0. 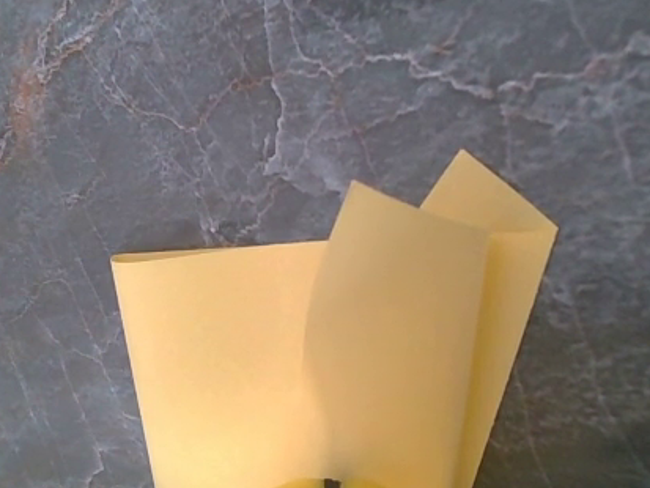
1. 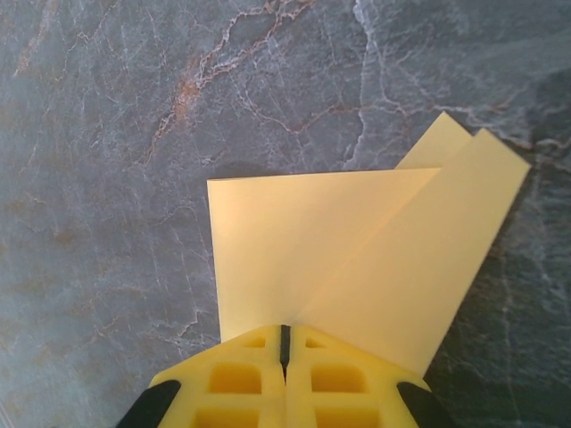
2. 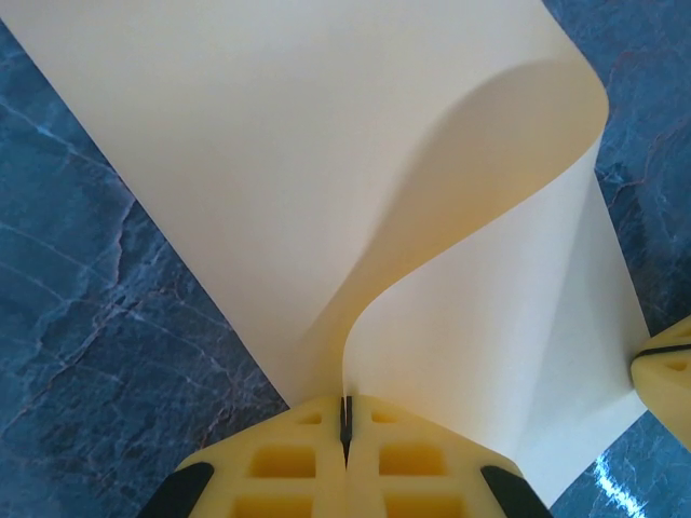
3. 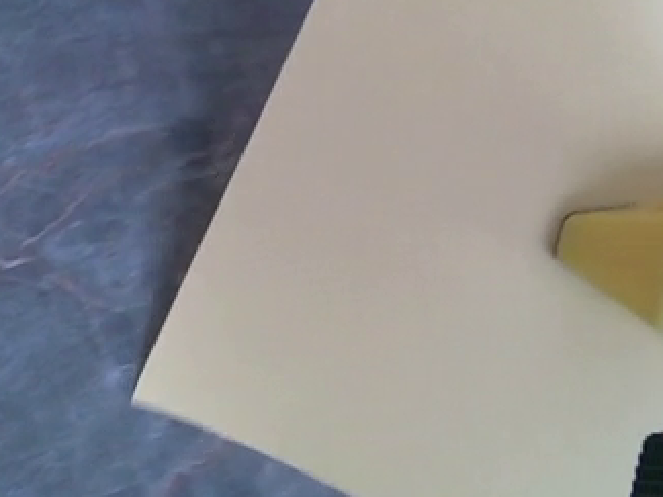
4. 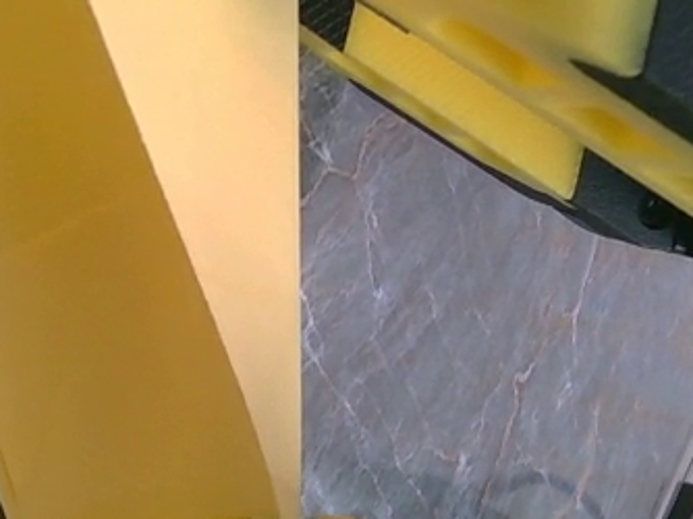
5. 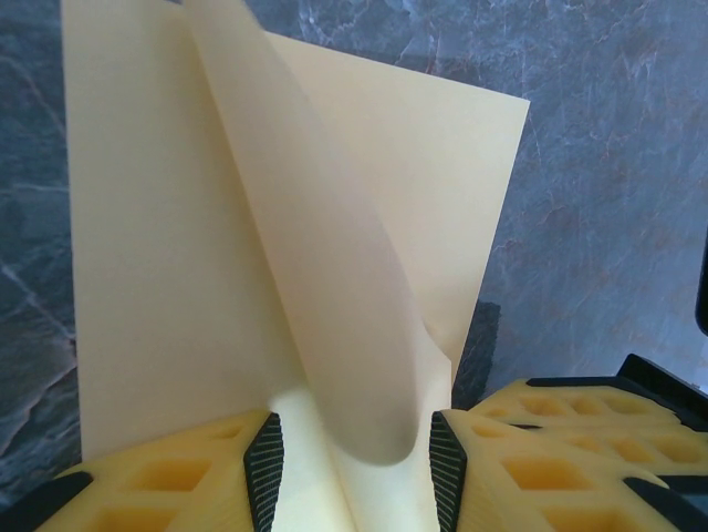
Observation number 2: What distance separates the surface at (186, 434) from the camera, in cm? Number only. 8.4
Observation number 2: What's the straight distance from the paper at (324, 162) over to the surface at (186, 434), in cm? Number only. 6.0
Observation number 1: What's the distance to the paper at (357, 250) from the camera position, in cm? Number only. 7.7
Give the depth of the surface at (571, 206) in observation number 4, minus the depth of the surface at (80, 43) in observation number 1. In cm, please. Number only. -3.0
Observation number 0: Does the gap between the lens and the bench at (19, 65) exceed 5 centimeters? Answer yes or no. yes
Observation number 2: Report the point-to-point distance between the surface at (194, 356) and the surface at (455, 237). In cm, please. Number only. 6.1
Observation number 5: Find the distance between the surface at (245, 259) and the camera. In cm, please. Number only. 7.8
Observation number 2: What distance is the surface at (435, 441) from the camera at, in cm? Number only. 7.0
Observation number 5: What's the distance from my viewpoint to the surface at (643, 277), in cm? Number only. 24.9
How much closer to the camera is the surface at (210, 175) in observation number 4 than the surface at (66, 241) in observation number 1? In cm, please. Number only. 12.9
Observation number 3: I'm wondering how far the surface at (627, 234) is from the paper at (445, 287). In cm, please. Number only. 5.5
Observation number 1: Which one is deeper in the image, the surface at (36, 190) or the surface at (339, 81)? surface at (36, 190)
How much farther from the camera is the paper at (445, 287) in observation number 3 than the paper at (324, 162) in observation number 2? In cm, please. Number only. 16.9
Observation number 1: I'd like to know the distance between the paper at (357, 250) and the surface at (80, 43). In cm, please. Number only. 15.4
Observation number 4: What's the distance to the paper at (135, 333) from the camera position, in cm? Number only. 7.4
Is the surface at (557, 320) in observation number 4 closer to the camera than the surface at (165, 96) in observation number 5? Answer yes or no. no
